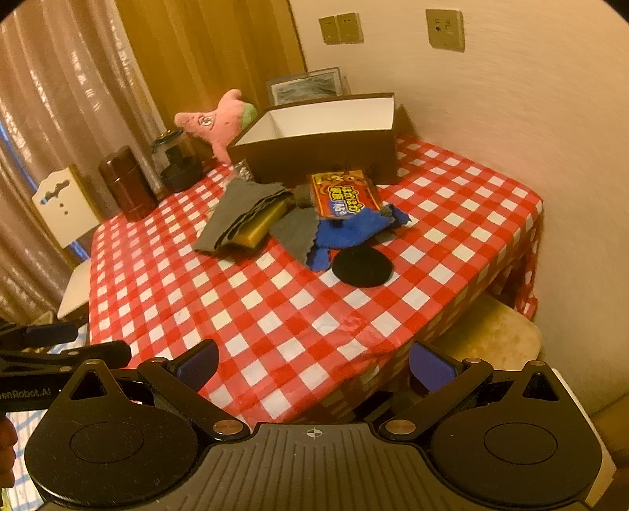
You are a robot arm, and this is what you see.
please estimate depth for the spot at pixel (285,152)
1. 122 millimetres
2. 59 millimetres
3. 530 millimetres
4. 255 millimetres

3

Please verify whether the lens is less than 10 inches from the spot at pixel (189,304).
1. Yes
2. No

2

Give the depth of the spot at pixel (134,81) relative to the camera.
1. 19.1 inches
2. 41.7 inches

2

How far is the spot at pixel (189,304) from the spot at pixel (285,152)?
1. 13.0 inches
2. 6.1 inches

1

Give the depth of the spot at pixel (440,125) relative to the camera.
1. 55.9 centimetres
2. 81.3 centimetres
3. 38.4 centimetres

1

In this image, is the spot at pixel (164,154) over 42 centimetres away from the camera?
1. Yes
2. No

1

